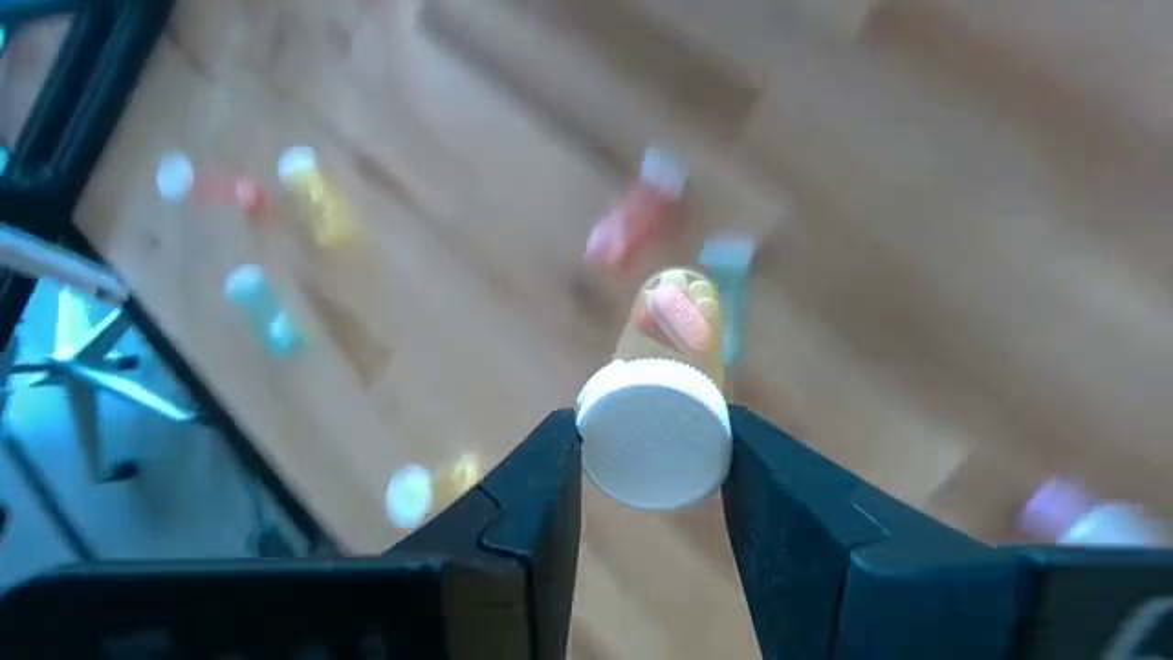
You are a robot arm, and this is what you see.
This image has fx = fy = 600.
<question>With scissors working up from the picture's bottom, which of the pink bottle at (x=1065, y=516) or the white cap at (x=653, y=411) do they reach first?</question>
<answer>the pink bottle</answer>
<question>In a swap of the pink bottle at (x=1065, y=516) and the white cap at (x=653, y=411), is the white cap at (x=653, y=411)'s trip across the image toward the left or right?</question>
<answer>right</answer>
<question>Is it wrong to say that the white cap at (x=653, y=411) sits right of the pink bottle at (x=1065, y=516) from the camera's point of view?</question>
<answer>yes</answer>
<question>To crop the pink bottle at (x=1065, y=516) out of the photo while keeping the white cap at (x=653, y=411), which edge should you trim from: top or bottom?</question>
<answer>bottom</answer>
